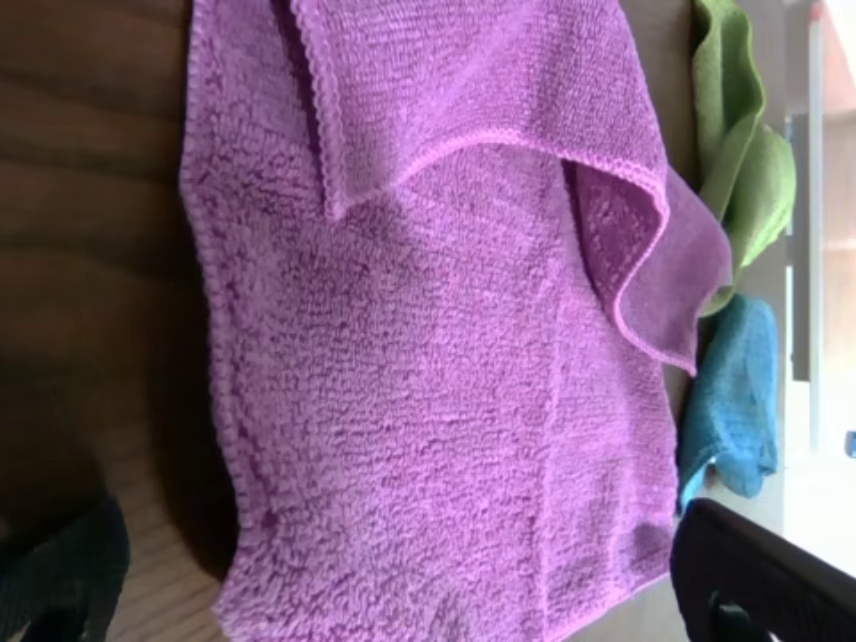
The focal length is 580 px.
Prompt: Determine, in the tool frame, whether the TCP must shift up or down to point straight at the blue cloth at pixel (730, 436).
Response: Down

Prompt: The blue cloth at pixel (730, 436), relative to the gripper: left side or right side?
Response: Right

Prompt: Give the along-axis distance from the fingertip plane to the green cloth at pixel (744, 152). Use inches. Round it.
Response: 12 in

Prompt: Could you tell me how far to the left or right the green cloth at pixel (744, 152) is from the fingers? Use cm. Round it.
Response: Right 23 cm

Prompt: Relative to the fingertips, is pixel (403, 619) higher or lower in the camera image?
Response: Lower

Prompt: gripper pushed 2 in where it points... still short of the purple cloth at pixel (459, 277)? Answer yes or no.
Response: Yes

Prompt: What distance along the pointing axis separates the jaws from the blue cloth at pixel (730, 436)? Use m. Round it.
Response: 0.23 m

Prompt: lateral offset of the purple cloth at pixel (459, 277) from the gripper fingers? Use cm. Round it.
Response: Right 2 cm

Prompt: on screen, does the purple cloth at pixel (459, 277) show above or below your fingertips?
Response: Above

